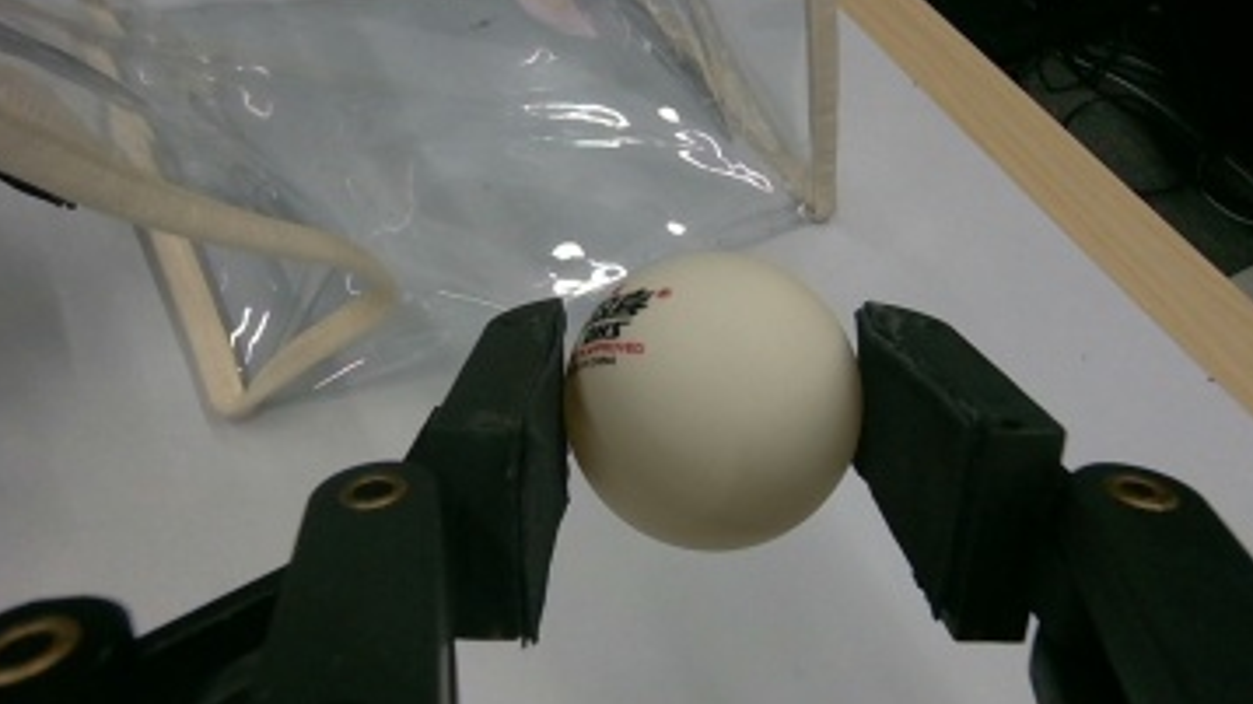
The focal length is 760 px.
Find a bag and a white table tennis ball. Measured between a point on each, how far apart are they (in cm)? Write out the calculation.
Bag: pixel (411, 117), depth ≈ 32.5 cm
White table tennis ball: pixel (715, 390), depth ≈ 8.3 cm
Offset in the image plane ≈ 14.4 cm
Depth offset = 32.5 - 8.3 = 24.2 cm
Total distance = sqrt(offset in the image plane^2 + depth offset^2) = sqrt(14.4^2 + 24.2^2) = 28.2 cm
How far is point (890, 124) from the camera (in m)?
0.382
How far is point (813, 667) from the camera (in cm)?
22.7
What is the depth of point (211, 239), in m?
0.158
